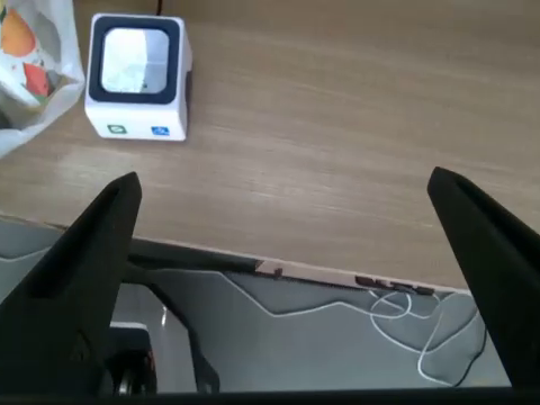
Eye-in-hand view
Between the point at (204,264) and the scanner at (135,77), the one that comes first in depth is the scanner at (135,77).
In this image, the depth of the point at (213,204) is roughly 0.397 metres.
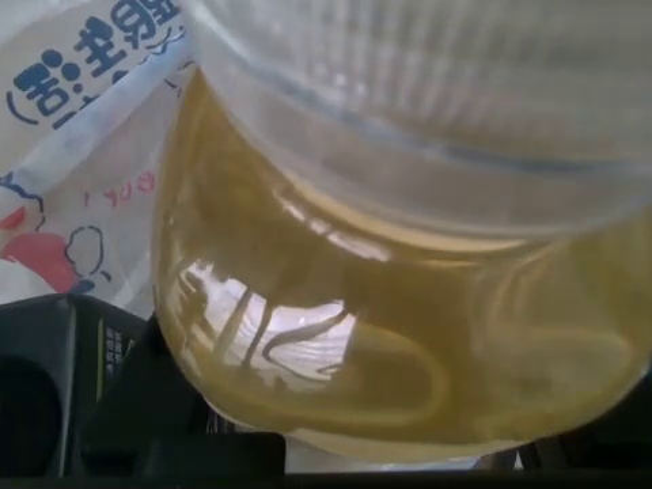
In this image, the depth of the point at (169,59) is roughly 0.226 metres.
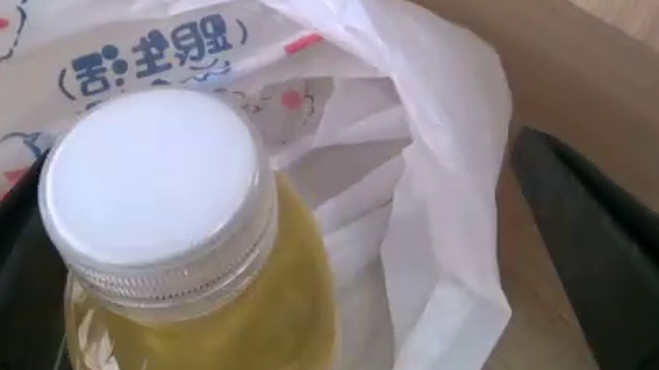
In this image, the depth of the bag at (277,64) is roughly 0.298 metres.
